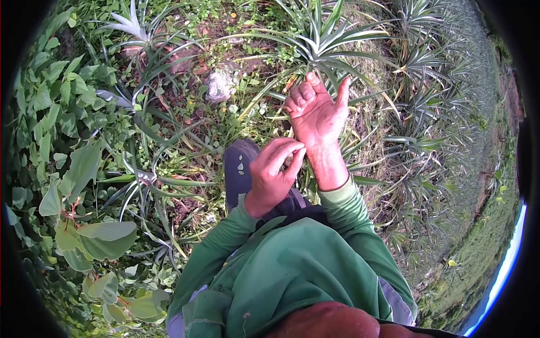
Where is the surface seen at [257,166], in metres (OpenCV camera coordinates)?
(-0.017, 0.009, 0.278)

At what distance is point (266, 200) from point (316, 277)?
0.526 ft

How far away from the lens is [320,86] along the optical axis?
29.0cm

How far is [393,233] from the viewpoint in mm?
1561

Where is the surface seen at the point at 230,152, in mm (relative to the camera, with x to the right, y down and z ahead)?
(-156, -36, 708)

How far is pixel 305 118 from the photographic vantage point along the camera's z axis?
0.303 m

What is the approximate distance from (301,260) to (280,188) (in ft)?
0.410

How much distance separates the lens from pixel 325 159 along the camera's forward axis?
296 millimetres

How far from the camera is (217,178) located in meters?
0.905

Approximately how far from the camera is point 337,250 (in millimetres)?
210

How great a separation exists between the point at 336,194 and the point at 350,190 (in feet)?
0.103

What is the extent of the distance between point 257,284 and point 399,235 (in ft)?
7.955

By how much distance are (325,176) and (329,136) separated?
81 mm

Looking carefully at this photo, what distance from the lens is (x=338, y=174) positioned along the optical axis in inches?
11.99

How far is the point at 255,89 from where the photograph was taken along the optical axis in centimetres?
102.4

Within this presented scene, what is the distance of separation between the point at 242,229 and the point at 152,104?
1031 millimetres

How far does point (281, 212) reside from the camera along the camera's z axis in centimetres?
63.7

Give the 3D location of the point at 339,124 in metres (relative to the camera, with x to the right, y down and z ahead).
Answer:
(0.119, -0.060, 0.264)
